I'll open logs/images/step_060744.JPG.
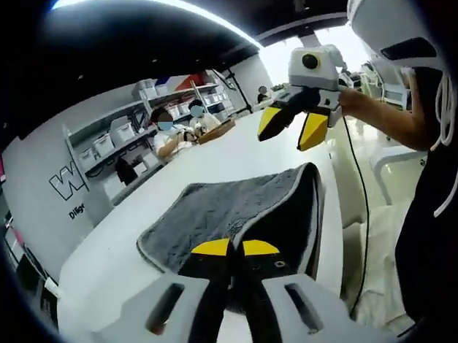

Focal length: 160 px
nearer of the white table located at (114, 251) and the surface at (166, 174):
The white table located at (114, 251).
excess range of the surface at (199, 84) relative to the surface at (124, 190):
8.0 feet.
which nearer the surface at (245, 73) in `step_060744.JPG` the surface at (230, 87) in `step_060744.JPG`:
The surface at (230, 87) in `step_060744.JPG`.
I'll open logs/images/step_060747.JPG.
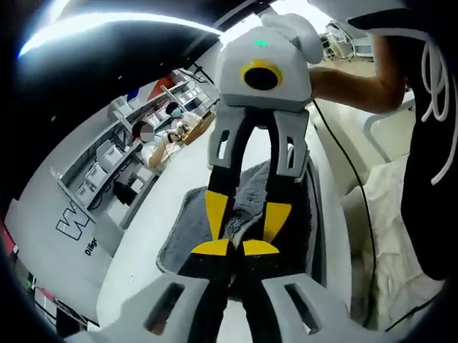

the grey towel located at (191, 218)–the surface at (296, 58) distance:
1.2 feet.
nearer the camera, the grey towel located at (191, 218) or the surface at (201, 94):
The grey towel located at (191, 218).
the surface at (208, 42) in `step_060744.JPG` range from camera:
9.4 feet.
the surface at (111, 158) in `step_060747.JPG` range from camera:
5.9 feet.
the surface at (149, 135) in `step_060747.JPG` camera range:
5.1 feet.
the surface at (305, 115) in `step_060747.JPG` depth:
0.4 feet.
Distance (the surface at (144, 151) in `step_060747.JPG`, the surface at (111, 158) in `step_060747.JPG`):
2.7 feet.
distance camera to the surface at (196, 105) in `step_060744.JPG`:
7.4 feet.
